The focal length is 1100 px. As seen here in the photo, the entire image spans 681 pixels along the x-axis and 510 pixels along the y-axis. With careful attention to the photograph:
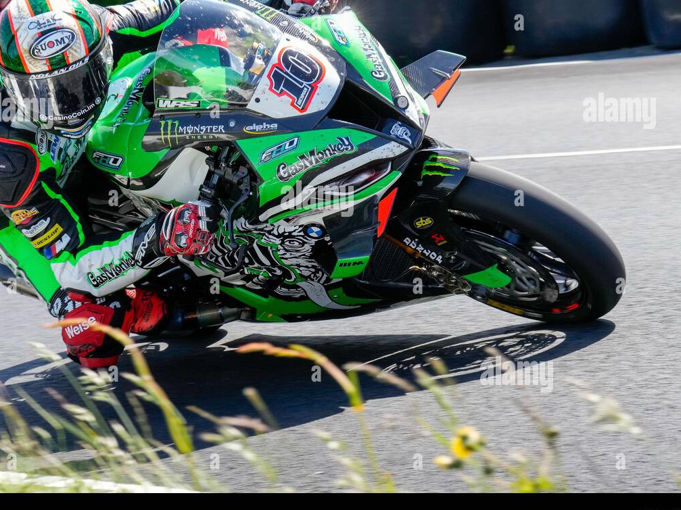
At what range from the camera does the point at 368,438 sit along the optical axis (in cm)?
286

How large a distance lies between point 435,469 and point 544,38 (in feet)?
22.5

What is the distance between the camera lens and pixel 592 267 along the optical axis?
4070 mm

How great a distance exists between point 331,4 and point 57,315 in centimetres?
163

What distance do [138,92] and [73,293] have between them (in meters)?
0.82

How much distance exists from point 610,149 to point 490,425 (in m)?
3.75

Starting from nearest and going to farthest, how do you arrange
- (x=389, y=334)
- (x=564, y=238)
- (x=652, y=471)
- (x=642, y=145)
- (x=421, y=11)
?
(x=652, y=471)
(x=564, y=238)
(x=389, y=334)
(x=642, y=145)
(x=421, y=11)

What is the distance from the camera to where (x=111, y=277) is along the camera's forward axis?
409cm

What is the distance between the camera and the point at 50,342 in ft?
16.7

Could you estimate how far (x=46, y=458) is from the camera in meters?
3.77

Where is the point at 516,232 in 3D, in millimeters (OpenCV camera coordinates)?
(650, -85, 4080)

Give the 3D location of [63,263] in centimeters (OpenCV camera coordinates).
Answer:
(-104, 3, 412)

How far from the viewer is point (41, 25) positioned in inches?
144

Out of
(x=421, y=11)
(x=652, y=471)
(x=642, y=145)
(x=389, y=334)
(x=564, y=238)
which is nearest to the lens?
(x=652, y=471)

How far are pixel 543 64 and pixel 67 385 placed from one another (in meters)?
6.14

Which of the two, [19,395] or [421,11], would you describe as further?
[421,11]

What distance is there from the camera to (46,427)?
4258mm

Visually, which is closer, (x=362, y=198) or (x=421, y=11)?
(x=362, y=198)

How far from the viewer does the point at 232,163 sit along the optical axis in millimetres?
3862

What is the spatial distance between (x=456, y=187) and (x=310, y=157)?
539 millimetres

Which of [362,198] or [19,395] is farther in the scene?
[19,395]

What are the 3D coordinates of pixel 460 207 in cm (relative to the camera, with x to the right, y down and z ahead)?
(43, -17, 390)

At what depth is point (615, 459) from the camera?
11.2 feet
